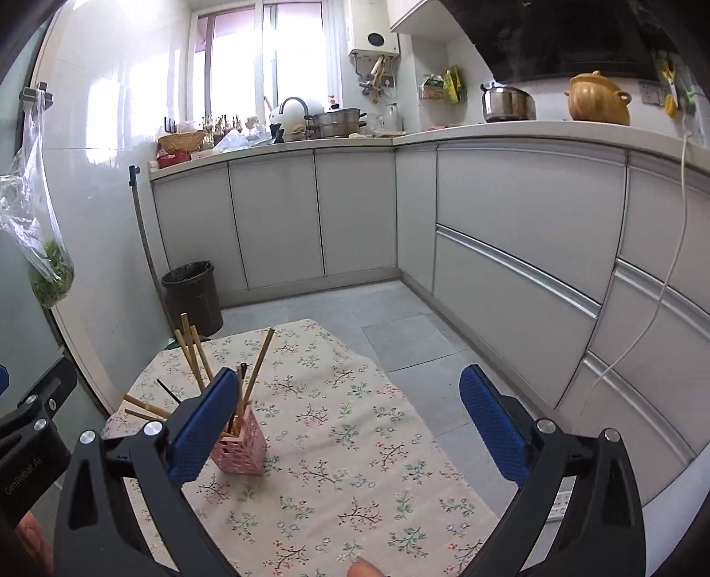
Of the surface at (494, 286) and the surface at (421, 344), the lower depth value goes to the surface at (494, 286).
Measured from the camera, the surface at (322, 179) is 48in away.
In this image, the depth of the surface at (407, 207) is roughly 50in.
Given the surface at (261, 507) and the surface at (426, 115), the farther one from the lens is the surface at (426, 115).
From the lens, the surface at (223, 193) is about 44in away.
